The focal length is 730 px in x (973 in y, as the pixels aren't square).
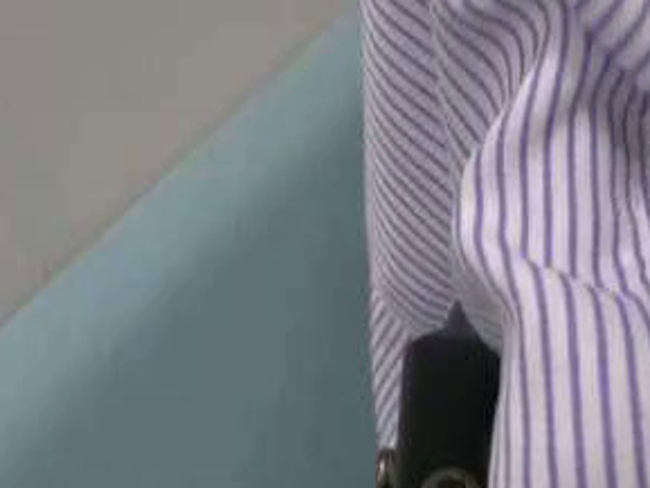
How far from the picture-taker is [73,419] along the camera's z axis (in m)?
0.510

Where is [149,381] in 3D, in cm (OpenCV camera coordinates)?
(-12.2, 7.4, 53.8)

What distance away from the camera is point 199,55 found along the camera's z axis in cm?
61.5

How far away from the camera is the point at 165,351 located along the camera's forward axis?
1.790 feet

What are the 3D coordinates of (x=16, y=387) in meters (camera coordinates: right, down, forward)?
(-0.198, 0.072, 0.506)

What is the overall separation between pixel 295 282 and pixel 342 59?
0.552ft

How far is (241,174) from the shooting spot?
2.006ft

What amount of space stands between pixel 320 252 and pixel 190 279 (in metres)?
0.116

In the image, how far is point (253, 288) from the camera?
587mm

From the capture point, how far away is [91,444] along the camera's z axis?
1.683 feet

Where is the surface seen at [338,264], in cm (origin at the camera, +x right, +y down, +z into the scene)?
(1.4, 1.4, 63.8)

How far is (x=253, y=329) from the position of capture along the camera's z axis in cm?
58.7

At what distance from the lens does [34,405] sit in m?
0.506

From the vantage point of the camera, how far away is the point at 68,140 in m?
0.552
